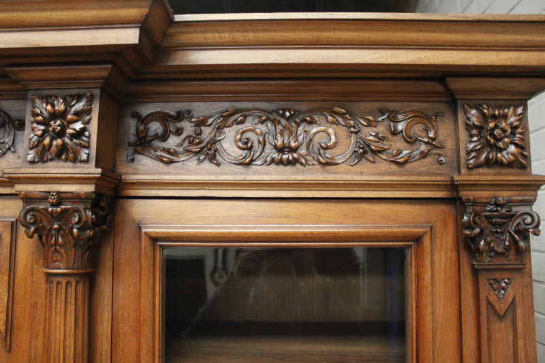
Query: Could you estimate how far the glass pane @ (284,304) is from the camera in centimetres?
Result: roughly 70.4cm
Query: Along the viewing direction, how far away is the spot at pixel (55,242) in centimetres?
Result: roughly 63.1cm
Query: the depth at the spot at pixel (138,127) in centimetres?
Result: roughly 69.0cm
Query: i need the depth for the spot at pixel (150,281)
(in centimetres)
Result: roughly 67.1cm
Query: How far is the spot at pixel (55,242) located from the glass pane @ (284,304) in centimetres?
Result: roughly 32.8cm
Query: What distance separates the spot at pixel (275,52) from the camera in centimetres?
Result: roughly 63.3cm
